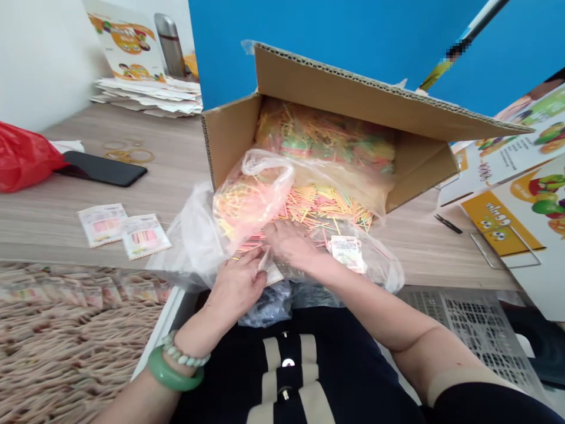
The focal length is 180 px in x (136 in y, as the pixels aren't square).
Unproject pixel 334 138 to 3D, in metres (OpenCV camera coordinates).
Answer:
(0.128, -0.237, 0.435)

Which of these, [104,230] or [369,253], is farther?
[369,253]

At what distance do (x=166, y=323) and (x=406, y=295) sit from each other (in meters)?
1.157

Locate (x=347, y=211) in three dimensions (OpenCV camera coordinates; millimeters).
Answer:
(173, -3, 472)

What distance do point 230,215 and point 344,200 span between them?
0.284m

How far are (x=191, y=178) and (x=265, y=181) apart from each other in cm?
19.7

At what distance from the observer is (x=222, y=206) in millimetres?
390

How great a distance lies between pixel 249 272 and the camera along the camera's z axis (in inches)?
11.48

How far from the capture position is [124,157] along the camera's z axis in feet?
1.531

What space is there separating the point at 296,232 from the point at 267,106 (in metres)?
0.363

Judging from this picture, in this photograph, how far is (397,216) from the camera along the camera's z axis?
0.547 meters

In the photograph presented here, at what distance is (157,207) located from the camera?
407 millimetres

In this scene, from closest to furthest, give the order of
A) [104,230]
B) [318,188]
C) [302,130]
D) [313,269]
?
[313,269]
[104,230]
[302,130]
[318,188]

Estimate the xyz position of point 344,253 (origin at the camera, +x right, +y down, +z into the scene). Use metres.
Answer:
(0.144, 0.126, 0.409)

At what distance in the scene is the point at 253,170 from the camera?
323 millimetres

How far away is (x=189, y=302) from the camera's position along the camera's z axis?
0.435 meters

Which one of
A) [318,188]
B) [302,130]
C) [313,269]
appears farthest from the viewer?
[318,188]

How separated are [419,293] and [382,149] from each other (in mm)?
1016

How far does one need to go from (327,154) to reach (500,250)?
68.3 cm

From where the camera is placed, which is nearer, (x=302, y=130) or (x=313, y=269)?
(x=313, y=269)

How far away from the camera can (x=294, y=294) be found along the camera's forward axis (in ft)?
1.528

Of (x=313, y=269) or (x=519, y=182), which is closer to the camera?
(x=313, y=269)

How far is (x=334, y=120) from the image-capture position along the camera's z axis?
433 mm
